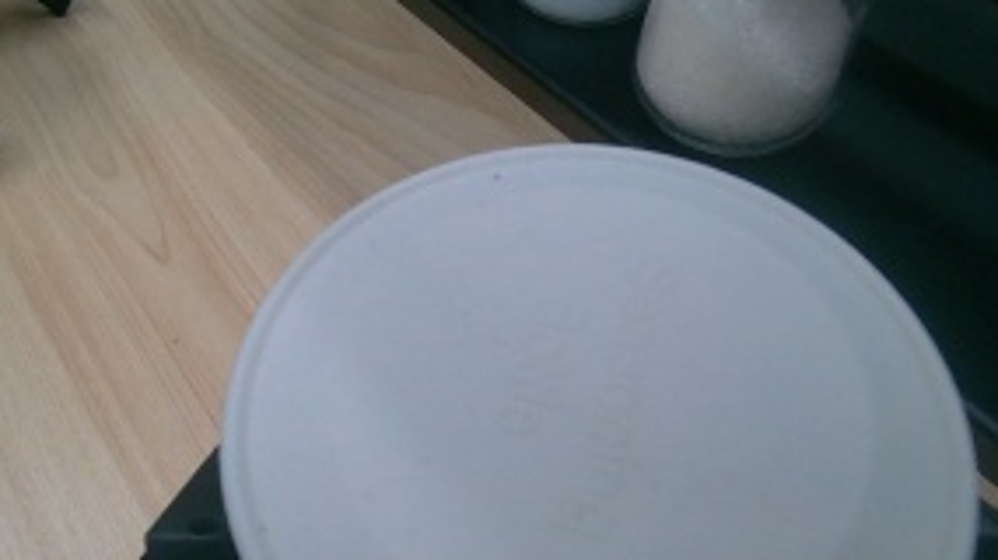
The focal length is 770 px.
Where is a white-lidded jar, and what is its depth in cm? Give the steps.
Position in the image: (597, 463)
Edges: (225, 476), (975, 476)
Size in pixels = 975 - 225 = 750 px
True size ~ 6.8 cm
Distance from the camera = focal length * true size / size in pixels = 770 * 6.8 / 750 = 7.0 cm
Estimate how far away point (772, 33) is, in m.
0.212
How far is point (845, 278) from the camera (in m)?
0.081
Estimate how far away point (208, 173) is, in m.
0.260
